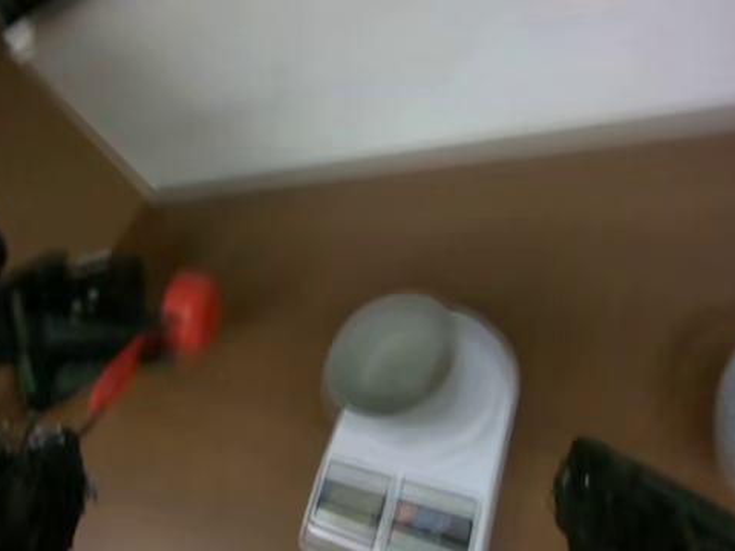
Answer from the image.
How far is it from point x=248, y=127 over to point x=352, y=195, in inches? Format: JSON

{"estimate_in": 10}

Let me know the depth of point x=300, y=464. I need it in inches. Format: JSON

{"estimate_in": 19}

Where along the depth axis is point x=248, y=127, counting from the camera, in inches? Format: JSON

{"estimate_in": 33}

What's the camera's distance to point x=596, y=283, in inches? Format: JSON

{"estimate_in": 19}

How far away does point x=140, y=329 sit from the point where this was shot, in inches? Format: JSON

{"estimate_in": 13}

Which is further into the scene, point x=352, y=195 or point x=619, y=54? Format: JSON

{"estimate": "point x=352, y=195"}

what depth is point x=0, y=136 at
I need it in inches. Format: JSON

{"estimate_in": 32}

